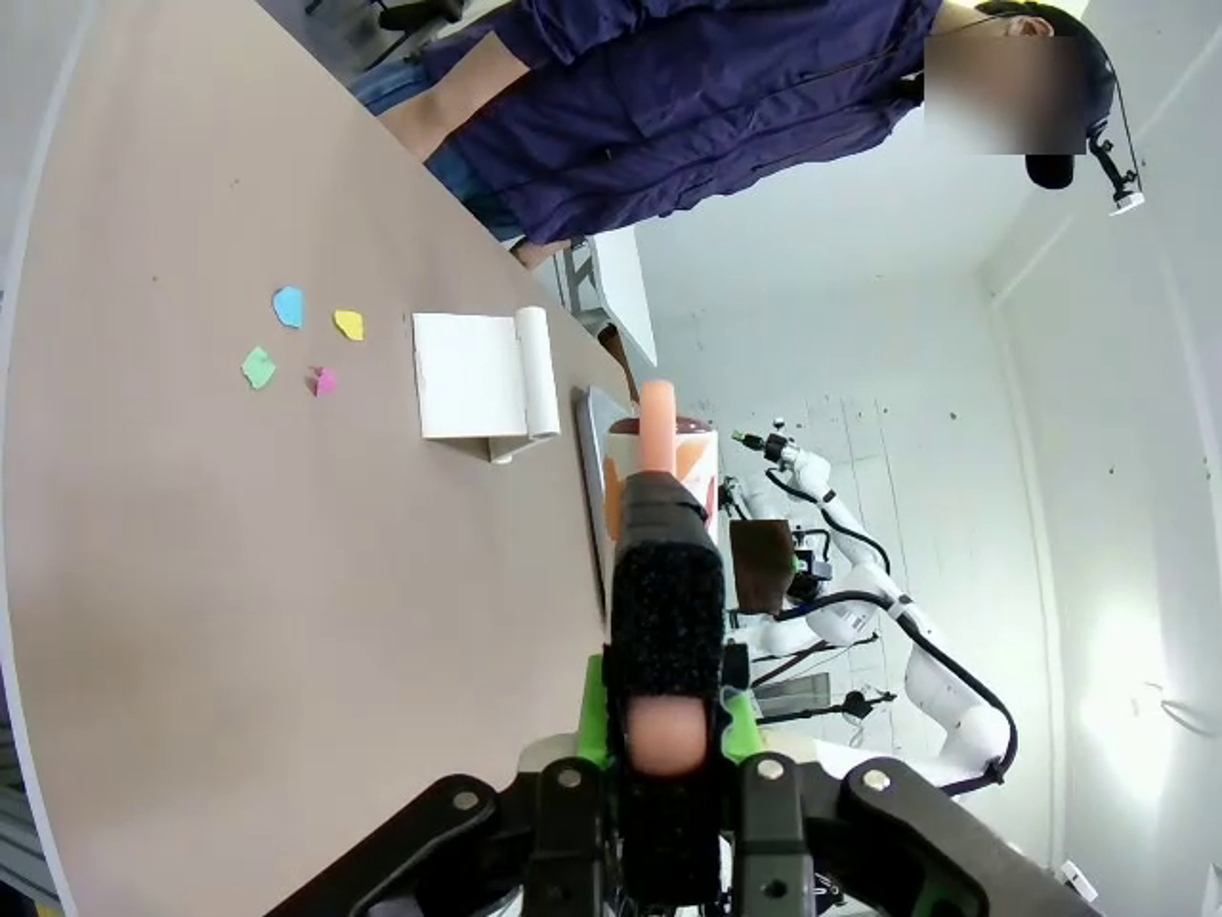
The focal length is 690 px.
[request] Depth of the white stand near [485, 381] from the viewer?
1: 54.0 centimetres
2: 14.2 centimetres
3: 7.3 centimetres
4: 27.7 centimetres
[reply] 1
[request] Determine whether the white stand near [485, 381] is narrower than 20 centimetres.
1: Yes
2: No
[reply] 1
